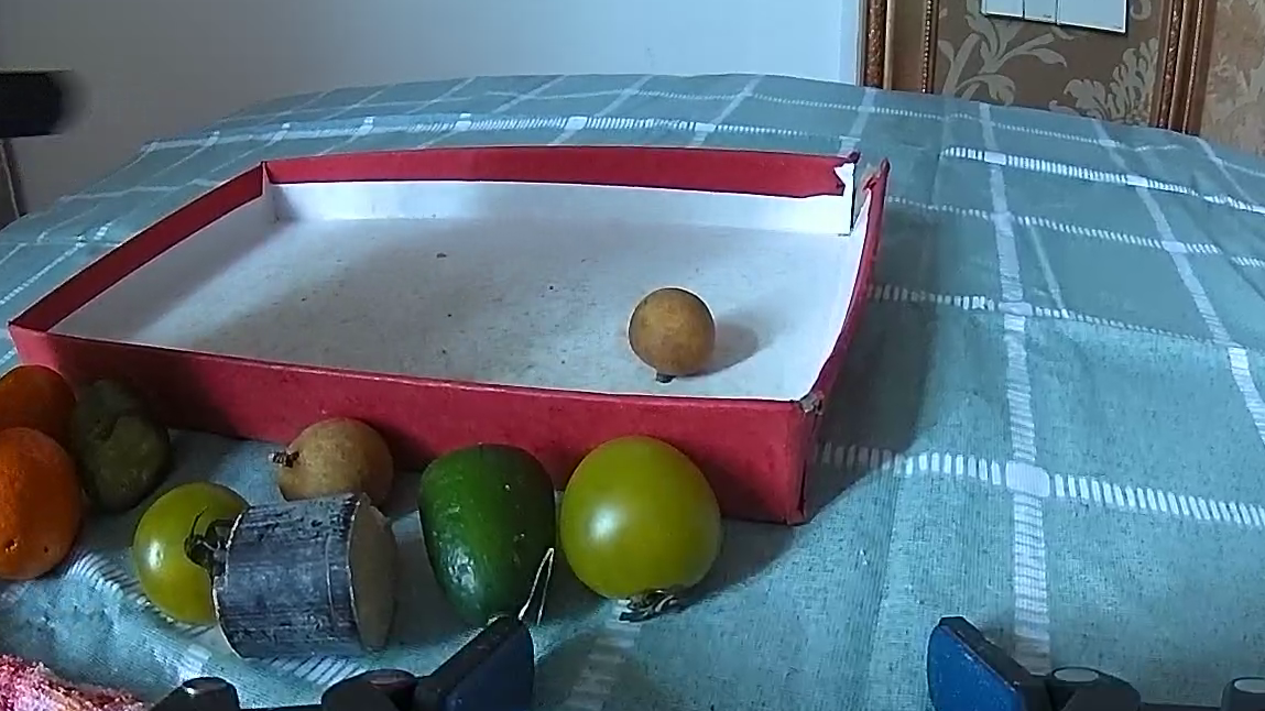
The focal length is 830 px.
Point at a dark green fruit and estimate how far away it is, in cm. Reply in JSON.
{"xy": [484, 518], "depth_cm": 16.3}
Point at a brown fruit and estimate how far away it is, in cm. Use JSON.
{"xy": [339, 458], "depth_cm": 18.4}
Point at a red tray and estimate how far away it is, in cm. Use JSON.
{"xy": [411, 397], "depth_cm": 19.2}
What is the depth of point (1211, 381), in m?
0.253
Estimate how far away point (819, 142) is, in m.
0.465
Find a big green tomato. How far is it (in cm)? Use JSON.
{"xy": [639, 518], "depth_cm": 16.2}
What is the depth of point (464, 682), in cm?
10.3
